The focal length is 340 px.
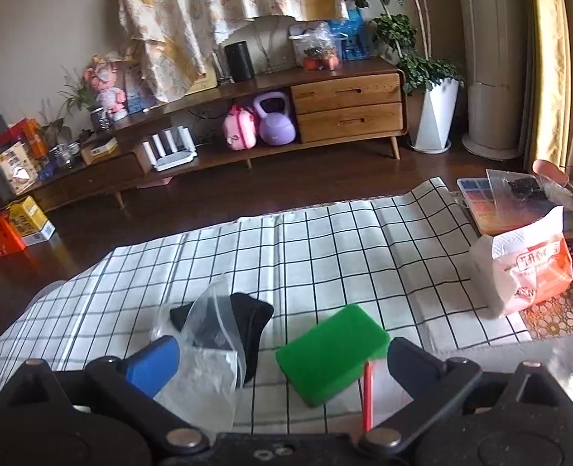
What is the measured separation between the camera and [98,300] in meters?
0.505

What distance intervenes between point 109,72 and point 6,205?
3.720 ft

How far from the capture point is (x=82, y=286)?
1.787 feet

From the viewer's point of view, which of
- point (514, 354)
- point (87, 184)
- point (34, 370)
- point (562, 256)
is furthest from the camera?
point (87, 184)

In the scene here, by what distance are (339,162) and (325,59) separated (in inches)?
21.04

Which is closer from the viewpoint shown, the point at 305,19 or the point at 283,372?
the point at 283,372

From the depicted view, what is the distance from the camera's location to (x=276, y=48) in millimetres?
1616

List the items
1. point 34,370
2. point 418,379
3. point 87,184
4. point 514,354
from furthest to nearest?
point 87,184 > point 514,354 > point 418,379 > point 34,370

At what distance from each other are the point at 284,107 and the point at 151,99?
0.761 metres

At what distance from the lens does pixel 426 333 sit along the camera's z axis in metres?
0.343

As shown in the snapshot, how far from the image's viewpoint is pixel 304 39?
1384mm

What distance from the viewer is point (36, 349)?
17.27 inches

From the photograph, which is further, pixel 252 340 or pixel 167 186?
pixel 167 186

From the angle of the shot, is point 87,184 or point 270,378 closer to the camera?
point 270,378

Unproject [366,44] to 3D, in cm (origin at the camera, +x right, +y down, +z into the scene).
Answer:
(41.2, -99.6, 153.7)

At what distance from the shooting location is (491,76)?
1259mm

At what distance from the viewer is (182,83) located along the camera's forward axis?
1.610 meters

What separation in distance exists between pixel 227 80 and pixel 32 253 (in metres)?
1.628

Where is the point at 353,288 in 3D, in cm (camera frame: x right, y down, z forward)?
(8.6, 7.0, 42.2)

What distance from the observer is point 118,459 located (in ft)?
0.145

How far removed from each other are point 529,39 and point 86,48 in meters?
2.270

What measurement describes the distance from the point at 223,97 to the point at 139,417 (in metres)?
1.580

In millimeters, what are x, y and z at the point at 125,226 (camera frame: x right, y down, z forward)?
(-859, -47, 1665)
